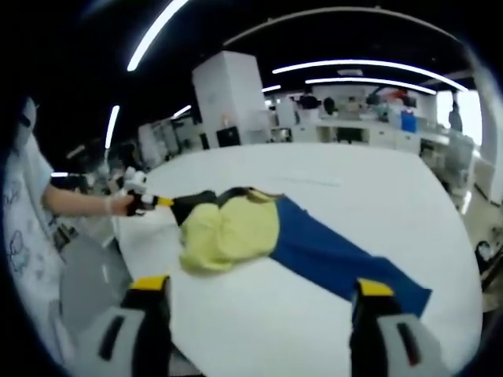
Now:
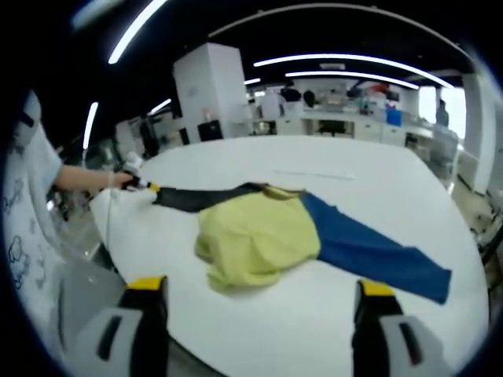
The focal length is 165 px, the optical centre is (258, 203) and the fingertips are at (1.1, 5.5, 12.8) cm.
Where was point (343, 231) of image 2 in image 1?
[305, 234]
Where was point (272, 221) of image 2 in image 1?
[243, 221]
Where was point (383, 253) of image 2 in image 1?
[345, 260]
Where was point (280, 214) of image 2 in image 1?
[253, 215]
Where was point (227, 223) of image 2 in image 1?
[202, 217]
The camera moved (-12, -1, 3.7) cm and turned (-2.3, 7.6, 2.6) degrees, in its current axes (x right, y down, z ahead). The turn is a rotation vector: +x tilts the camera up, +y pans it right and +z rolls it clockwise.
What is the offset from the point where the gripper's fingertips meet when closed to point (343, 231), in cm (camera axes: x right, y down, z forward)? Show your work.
Match in image 1: (305, 234)
Lens distortion: too large to triangulate
Estimated depth: about 30.7 cm
Right of the camera: about 17.7 cm
Down from the camera: about 5.8 cm
From the fingertips = (right, down, depth) - fingertips = (17.7, 5.8, 30.7) - (1.1, 5.5, 12.8) = (16.6, 0.3, 17.9) cm
Would closing now pinch that exact spot? no
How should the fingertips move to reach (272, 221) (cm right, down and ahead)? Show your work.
Match in image 1: (243, 221)
Lens distortion: small
Without the rotation = (243, 221) rotated by (2.3, -7.6, -2.6) degrees = (221, 216)
Parallax in x = 221 - 272 = -51 px
Pixels from centre = 221 - 258 = -37 px
Depth = (focal length * move right - pixels from centre * move ahead) / parallax = (165 * (-12) - (-37) * 3.7) / (-51) = (-1980 - (-136.9)) / (-51) = -1843.1 / (-51) = 36.1 cm
Right of the camera: about 3.0 cm
Down from the camera: about 4.1 cm
From the fingertips = (right, down, depth) - fingertips = (3.0, 4.1, 36.1) - (1.1, 5.5, 12.8) = (1.9, -1.4, 23.3) cm
Would closing now pinch that exact spot? no
